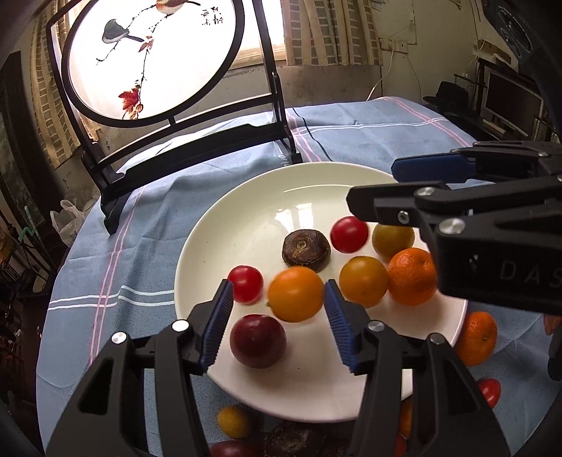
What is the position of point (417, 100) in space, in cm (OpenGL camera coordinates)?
(80.5, 75.5, -87.6)

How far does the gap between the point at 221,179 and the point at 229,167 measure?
3.9 centimetres

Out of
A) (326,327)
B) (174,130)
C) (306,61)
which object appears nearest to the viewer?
(326,327)

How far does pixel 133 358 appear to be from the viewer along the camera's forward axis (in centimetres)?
5.9

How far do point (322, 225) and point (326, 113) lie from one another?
380 mm

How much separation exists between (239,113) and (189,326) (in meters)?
1.028

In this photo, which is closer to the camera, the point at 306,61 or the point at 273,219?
the point at 273,219

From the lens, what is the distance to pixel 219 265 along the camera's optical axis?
20.3 cm

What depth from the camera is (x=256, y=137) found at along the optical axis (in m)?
0.332

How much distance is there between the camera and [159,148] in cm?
47.4

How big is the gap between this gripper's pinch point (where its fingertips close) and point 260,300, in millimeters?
52

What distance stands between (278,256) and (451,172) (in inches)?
6.34

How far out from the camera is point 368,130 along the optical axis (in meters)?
0.379

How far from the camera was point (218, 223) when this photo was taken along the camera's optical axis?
22.0 centimetres

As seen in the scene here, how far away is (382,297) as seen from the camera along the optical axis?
0.514 ft

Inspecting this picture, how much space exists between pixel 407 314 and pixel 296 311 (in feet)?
0.307

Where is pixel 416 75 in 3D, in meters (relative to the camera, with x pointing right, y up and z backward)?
(0.775, 0.871, -0.779)

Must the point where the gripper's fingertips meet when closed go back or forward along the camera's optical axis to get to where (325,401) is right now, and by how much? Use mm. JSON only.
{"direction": "back", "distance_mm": 29}

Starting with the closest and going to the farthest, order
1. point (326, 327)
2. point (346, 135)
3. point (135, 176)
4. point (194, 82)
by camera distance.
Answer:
point (326, 327) → point (194, 82) → point (135, 176) → point (346, 135)

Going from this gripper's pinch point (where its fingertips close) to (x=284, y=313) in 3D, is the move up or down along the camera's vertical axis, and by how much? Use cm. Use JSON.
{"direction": "down", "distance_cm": 1.9}

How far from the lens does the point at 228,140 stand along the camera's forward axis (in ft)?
1.070

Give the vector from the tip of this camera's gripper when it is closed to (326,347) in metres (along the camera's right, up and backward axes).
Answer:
(0.036, -0.050, -0.009)

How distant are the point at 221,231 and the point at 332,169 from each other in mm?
147

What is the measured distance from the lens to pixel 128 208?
330mm

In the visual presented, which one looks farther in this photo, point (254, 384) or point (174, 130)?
point (174, 130)

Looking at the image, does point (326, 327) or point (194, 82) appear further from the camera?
point (194, 82)

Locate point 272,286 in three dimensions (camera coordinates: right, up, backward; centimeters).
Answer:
(-0.3, -3.7, -14.0)
